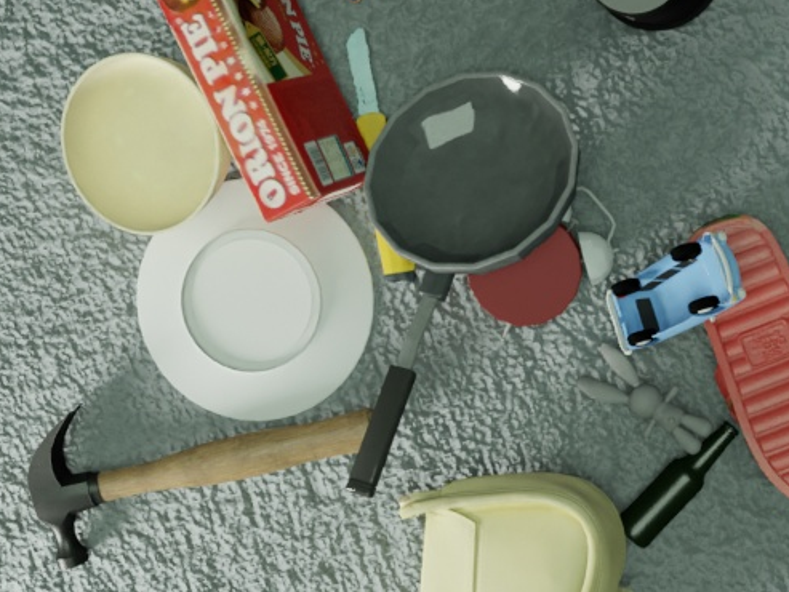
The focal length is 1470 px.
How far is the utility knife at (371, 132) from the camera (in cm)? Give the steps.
Edge pixels: (354, 30), (398, 278)
Physical span across the line of sight ~ 21.2 cm
Span in the image = sqrt((398 - 354)**2 + (278 - 30)**2) = 252 px
Depth = focal length * physical span / span in the image = 1470 * 21.2 / 252 = 123.7 cm
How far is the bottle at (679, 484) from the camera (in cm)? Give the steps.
Edge pixels: (732, 424), (627, 538)
Physical span across the line of sight ~ 12.6 cm
Span in the image = sqrt((732 - 627)**2 + (538 - 424)**2) = 155 px
Depth = focal length * physical span / span in the image = 1470 * 12.6 / 155 = 119.5 cm
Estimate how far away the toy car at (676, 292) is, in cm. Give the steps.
Edge pixels: (614, 320), (736, 261)
Physical span across the line of sight ~ 10.6 cm
Span in the image = sqrt((736 - 614)**2 + (320 - 261)**2) = 136 px
Depth = focal length * physical span / span in the image = 1470 * 10.6 / 136 = 114.6 cm
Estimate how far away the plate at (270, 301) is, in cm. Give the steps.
Edge pixels: (239, 180), (239, 420)
Physical span across the line of sight ~ 20.5 cm
Span in the image = 420 - 180 = 240 px
Depth = focal length * physical span / span in the image = 1470 * 20.5 / 240 = 125.6 cm
